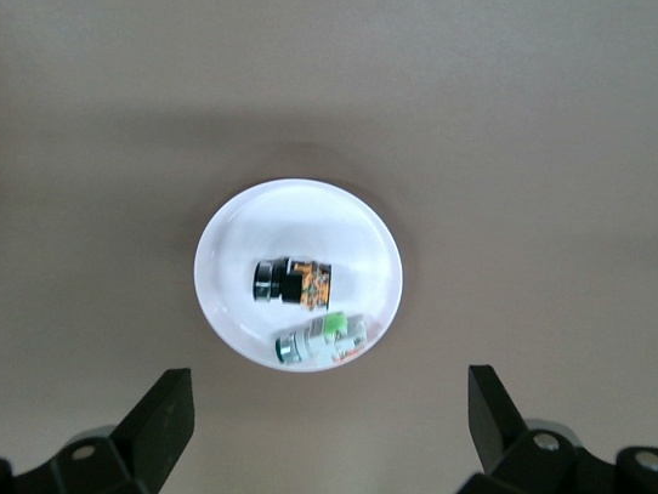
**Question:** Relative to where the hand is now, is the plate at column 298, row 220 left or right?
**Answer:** Left

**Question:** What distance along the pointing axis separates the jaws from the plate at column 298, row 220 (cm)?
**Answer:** Approximately 25.6 cm

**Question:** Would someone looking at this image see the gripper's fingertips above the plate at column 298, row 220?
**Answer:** No

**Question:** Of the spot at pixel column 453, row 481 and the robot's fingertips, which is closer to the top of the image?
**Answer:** The robot's fingertips

